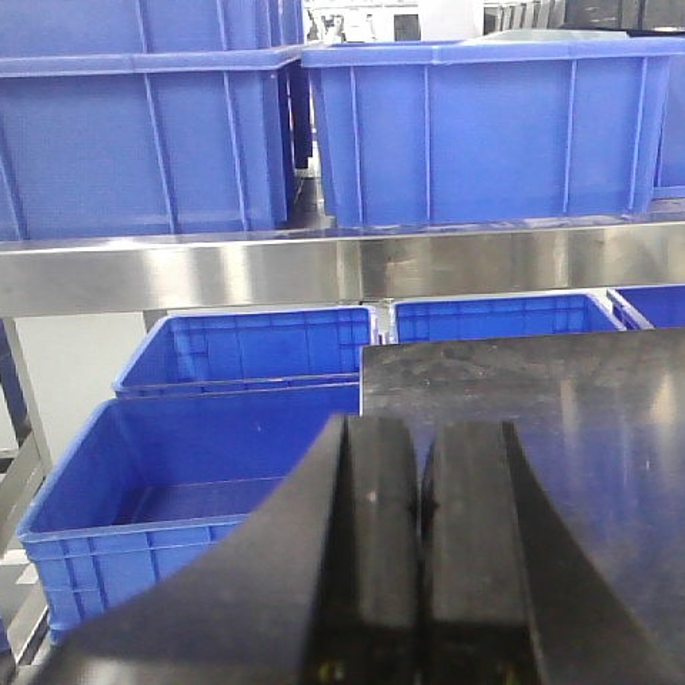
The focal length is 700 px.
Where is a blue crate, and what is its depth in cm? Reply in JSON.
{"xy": [438, 132], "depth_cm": 65.2}
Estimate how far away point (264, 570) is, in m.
0.07
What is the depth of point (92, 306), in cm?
62.7
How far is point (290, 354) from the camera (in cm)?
143.6
